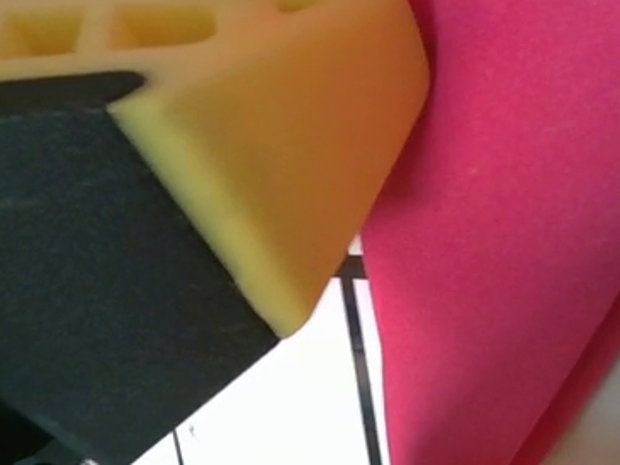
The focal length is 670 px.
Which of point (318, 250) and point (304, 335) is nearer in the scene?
point (318, 250)

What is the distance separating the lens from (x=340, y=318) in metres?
0.116

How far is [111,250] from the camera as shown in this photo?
66 millimetres

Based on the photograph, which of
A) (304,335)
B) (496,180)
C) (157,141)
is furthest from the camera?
(304,335)

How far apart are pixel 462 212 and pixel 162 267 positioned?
0.125 feet

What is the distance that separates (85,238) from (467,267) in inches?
1.82

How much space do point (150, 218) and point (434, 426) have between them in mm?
55

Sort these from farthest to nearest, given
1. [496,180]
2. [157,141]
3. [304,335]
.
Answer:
[304,335] → [496,180] → [157,141]

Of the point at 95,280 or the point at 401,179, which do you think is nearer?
the point at 95,280

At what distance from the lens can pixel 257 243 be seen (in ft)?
0.226

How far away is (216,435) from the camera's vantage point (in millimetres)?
172

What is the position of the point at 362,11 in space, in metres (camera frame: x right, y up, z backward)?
(0.006, 0.024, -0.074)

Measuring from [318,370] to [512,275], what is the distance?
55mm

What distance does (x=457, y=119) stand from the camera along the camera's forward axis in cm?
8.2

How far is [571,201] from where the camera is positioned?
2.81 inches

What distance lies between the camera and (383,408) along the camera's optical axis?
10.6cm

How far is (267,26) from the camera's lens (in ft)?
0.227

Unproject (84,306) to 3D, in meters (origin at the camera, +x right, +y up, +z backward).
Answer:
(-0.023, -0.008, -0.069)

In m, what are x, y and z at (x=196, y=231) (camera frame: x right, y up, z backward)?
(-0.011, 0.000, -0.066)

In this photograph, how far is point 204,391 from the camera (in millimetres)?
82

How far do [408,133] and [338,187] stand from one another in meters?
0.015

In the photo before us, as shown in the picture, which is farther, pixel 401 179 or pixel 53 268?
pixel 401 179
